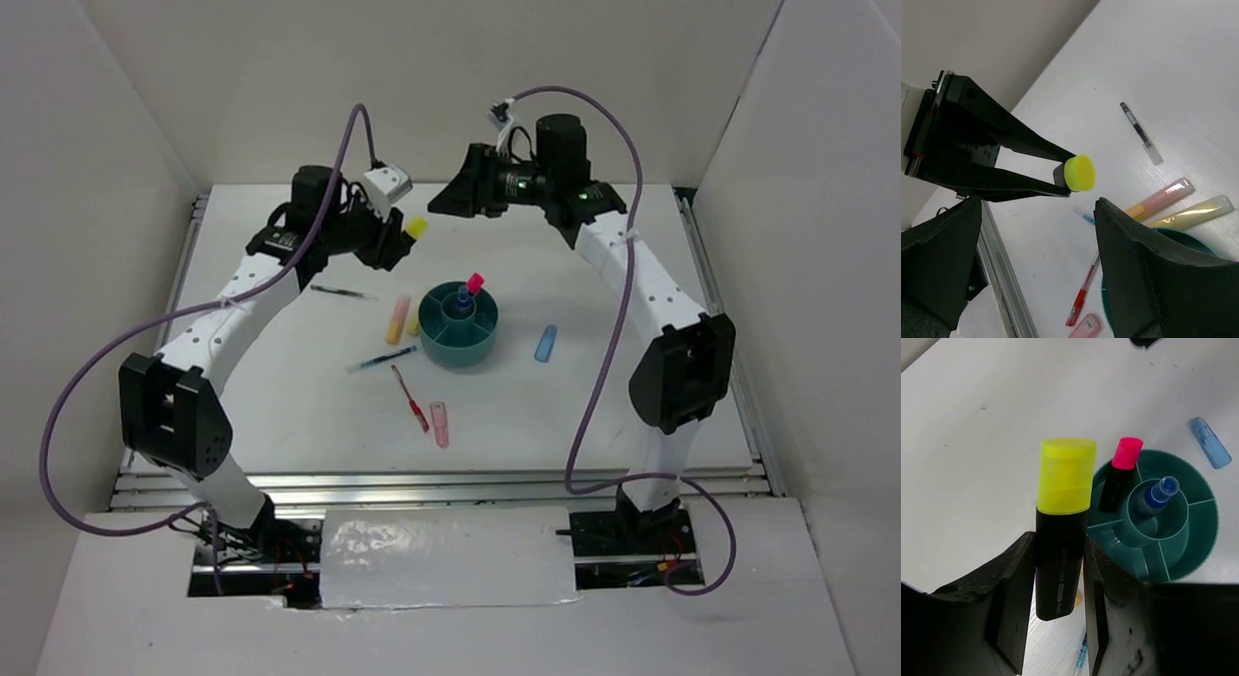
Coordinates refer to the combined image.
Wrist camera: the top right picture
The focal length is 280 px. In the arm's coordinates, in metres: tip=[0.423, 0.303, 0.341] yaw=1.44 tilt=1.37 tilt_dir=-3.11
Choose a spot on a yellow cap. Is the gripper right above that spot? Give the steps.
Yellow cap: pixel (1079, 172)
Spot straight below the gripper: (1192, 260)
Gap right in the image ≈ 0.001 m
Gap up in the image ≈ 0.032 m
Image right, in the arm's axes = (cos(yaw), sin(yaw)) = (cos(1.44), sin(1.44)) = (0.130, 0.991)
Image up, in the arm's axes = (-sin(yaw), cos(yaw)) = (-0.991, 0.130)
Move = gap right × image right + gap up × image up = 0.001 × (0.130, 0.991) + 0.032 × (-0.991, 0.130) = (-0.032, 0.005) m
New position = tip + move = (0.423, 0.303) + (-0.032, 0.005) = (0.391, 0.308) m
Length of the move = √((-0.032)² + 0.005²) = 0.032 m
Lined up (within 0.02 m)? 0.032 ≥ 0.02, so no
